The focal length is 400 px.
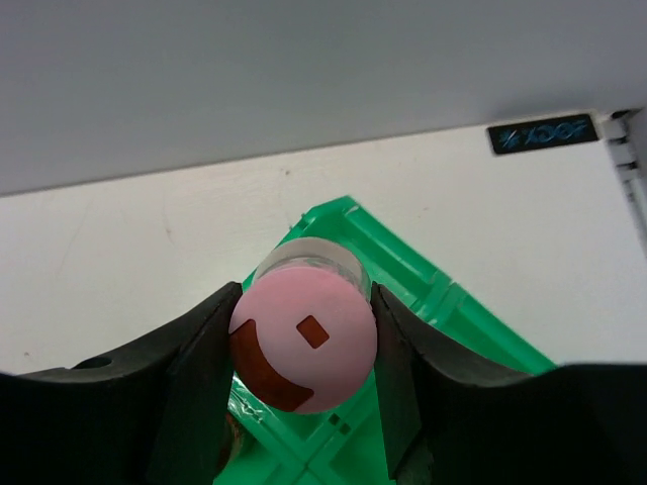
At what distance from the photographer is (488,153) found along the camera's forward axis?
400 mm

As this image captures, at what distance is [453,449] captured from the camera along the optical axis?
61 mm

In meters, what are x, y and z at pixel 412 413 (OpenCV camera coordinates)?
(0.018, 0.034, 0.081)

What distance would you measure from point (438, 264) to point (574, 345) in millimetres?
139

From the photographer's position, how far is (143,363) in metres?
0.076

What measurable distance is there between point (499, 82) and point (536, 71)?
0.099 feet

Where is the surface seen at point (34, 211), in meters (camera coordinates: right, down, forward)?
(-0.302, -0.038, 0.409)

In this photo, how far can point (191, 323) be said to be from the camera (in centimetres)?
10.2

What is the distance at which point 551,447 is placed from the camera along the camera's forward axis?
3.8 centimetres

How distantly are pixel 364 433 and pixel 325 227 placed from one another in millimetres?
170

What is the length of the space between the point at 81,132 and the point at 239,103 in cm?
13.9

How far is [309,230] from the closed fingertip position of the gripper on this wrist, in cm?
16.8

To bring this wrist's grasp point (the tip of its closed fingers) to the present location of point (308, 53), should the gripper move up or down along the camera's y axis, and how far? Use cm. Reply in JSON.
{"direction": "up", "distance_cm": 15.9}

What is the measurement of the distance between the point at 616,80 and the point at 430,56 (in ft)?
0.665

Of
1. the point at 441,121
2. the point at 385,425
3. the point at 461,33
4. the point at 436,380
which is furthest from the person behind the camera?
the point at 441,121

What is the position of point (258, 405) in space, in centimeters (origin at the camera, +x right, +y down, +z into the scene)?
(-4.6, 11.0, 27.7)

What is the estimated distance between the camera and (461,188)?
15.45 inches

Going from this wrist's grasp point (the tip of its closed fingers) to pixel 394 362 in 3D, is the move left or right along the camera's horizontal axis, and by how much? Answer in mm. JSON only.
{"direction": "right", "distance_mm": 24}

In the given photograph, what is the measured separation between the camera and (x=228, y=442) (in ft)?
0.865

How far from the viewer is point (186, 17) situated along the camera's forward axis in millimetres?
244

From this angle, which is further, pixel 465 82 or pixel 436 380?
pixel 465 82

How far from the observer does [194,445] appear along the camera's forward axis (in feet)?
0.314

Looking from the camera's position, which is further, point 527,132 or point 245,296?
point 527,132

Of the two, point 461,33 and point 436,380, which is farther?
point 461,33

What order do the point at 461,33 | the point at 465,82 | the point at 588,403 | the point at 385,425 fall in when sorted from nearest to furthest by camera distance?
1. the point at 588,403
2. the point at 385,425
3. the point at 461,33
4. the point at 465,82

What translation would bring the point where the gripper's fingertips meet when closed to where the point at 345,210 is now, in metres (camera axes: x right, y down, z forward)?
(0.025, -0.050, 0.197)

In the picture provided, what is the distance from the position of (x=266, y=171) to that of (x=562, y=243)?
0.298 meters
